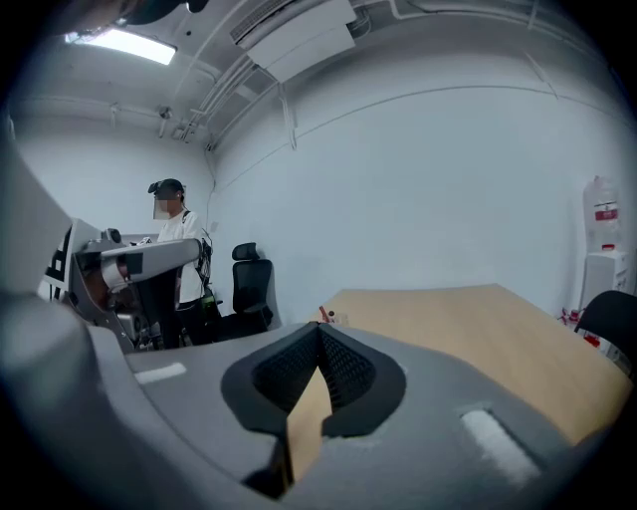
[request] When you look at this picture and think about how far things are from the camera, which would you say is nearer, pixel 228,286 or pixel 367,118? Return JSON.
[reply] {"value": "pixel 367,118"}
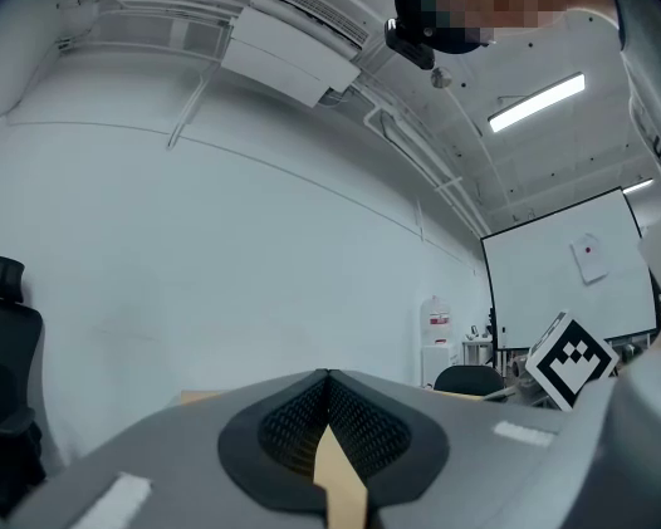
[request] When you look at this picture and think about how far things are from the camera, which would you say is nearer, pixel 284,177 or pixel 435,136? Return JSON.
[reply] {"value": "pixel 284,177"}
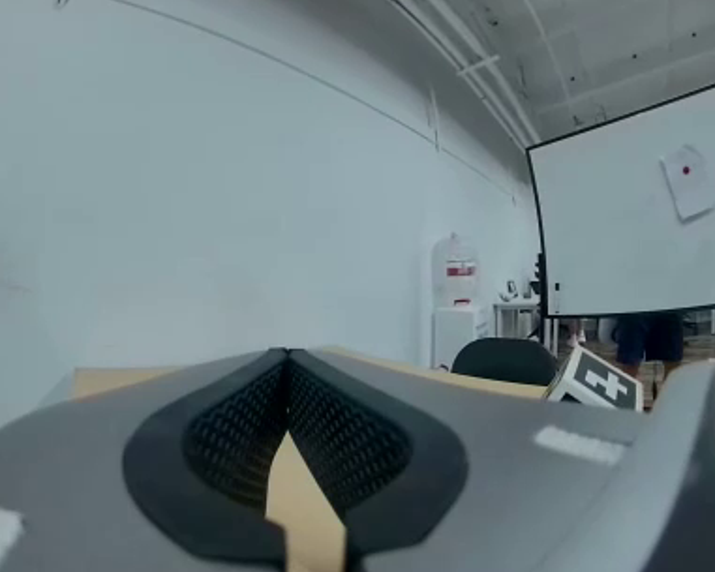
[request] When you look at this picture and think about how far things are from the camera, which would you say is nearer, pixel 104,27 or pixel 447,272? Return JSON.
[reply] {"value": "pixel 104,27"}
